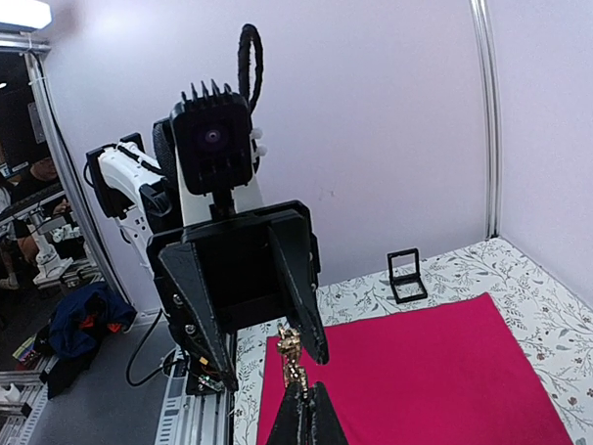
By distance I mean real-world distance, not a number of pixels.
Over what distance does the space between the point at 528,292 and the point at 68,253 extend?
1.534 meters

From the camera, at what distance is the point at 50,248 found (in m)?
1.101

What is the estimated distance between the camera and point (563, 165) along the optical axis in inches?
20.31

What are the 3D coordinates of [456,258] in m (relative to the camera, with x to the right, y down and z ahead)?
(0.392, 0.089, 0.752)

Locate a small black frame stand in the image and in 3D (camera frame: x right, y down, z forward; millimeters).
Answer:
(408, 274), at (252, 117, 716)

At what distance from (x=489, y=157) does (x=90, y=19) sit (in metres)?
0.999

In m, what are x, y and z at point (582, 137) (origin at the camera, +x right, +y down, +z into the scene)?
(0.530, -0.159, 0.445)

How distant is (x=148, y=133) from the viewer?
643 mm

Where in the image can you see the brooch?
[293,354]

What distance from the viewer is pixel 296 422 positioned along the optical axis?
2.76 inches

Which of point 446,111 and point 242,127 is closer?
point 242,127

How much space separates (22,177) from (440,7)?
1797mm

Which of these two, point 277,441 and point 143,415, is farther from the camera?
point 143,415

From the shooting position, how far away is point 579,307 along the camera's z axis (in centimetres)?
48.1

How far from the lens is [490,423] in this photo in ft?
1.186

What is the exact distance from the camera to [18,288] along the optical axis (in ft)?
8.907

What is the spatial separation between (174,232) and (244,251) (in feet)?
0.152

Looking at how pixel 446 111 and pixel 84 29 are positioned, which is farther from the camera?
pixel 446 111

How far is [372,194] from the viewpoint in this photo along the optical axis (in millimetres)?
763
